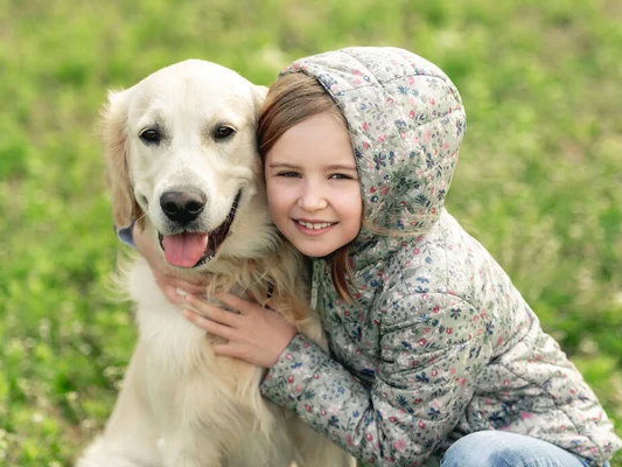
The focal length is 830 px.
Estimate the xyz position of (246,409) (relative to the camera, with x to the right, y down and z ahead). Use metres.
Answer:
(-0.22, 0.59, 2.79)

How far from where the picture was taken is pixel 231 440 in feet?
9.36

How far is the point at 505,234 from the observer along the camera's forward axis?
14.5 ft

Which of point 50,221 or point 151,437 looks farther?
point 50,221

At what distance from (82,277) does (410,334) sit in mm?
2750

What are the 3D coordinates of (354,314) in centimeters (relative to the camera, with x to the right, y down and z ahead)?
(14, 26, 266)

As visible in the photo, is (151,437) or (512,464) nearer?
(512,464)

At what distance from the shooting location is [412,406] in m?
2.50

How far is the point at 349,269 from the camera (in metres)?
2.57

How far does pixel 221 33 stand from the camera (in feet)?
22.9

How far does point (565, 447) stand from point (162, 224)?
1407mm

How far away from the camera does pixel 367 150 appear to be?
2.32m

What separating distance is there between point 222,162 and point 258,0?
5097 millimetres

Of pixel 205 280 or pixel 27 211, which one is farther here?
pixel 27 211

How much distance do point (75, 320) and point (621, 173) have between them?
3.41m

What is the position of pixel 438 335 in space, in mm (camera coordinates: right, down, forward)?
(369, 296, 2409)

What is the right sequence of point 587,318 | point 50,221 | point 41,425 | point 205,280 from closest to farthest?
1. point 205,280
2. point 41,425
3. point 587,318
4. point 50,221

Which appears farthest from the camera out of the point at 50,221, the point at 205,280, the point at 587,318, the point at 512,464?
the point at 50,221

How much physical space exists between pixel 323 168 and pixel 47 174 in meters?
3.56

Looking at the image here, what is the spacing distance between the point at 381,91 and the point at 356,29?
478 cm

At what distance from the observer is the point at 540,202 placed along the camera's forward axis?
485 cm

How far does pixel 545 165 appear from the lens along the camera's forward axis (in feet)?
17.3

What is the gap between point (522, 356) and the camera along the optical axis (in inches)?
102
